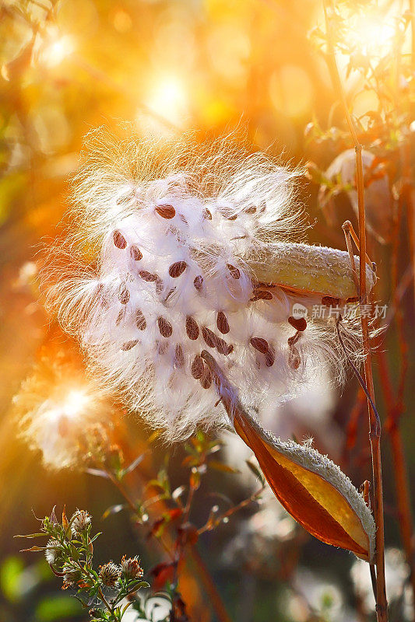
In this image, the depth of the open pod husk at (304, 481) is roughly two hundred seventy-seven millimetres.
The distance of the bursting seed pod at (197, 281) from the open pod husk at (304, 481) is about seventy-two millimetres.
The scene depth at the bursting seed pod at (197, 281) is two hundred ninety-three millimetres.
The depth of point (280, 177) is three hundred twenty-five millimetres.
The camera is separated from point (123, 357) by three hundred sixteen millimetres.
The vector from point (311, 374) to point (280, 177) has a length of seventy-one millimetres.
